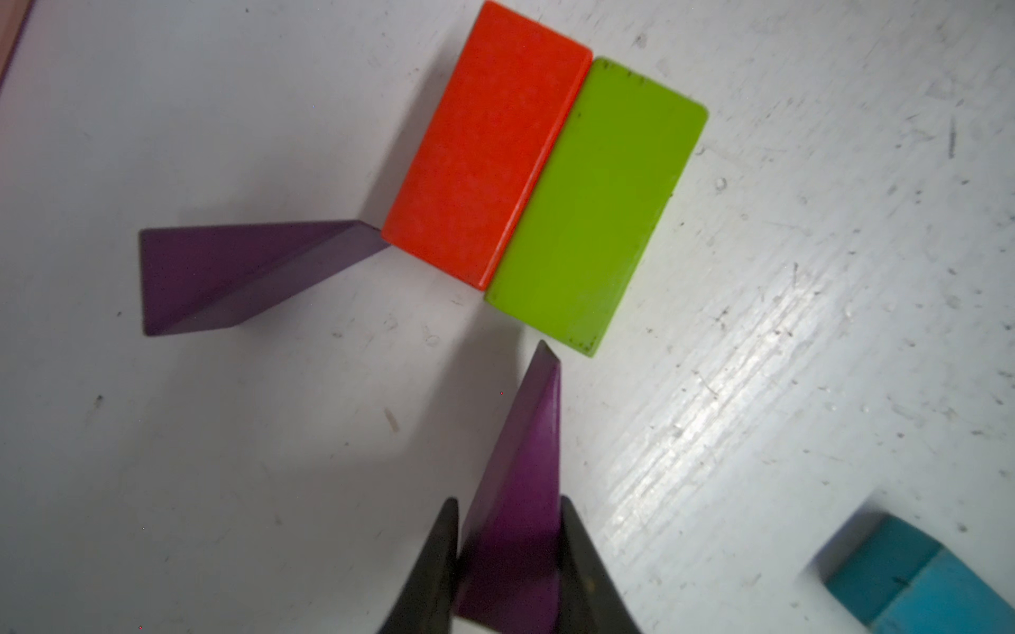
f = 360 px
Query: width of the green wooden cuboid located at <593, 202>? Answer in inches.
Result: About 1.1 inches.
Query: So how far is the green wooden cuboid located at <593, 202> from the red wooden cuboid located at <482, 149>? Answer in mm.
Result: I'd say 29 millimetres.
